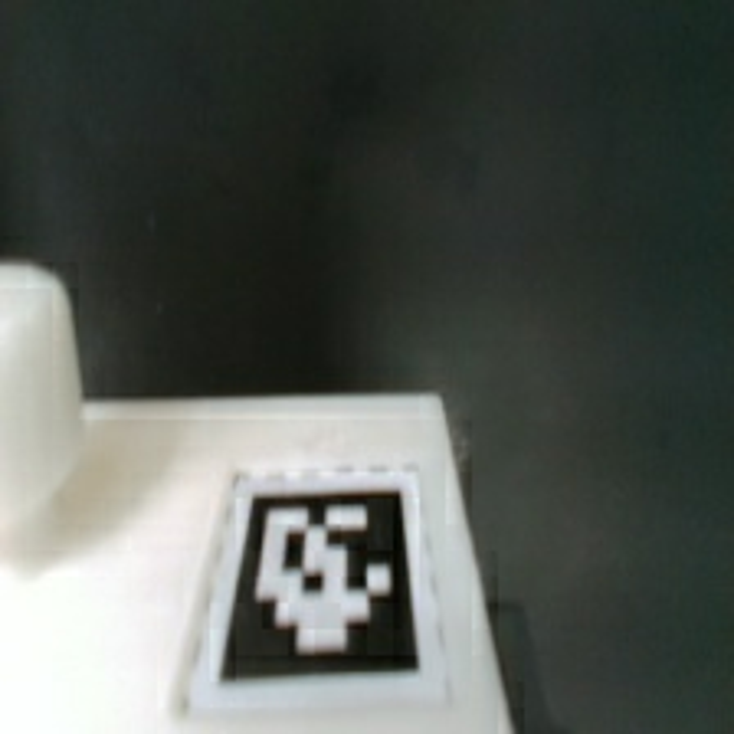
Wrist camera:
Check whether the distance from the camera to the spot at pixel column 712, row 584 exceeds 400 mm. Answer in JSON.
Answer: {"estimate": false}
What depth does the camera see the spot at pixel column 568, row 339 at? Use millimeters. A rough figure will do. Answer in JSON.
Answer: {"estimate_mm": 136}
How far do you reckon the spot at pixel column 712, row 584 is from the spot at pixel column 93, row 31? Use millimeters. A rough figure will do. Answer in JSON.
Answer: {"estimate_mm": 187}
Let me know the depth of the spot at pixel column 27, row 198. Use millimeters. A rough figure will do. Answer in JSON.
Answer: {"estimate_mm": 123}
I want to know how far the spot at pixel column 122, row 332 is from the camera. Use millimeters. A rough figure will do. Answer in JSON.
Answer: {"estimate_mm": 132}
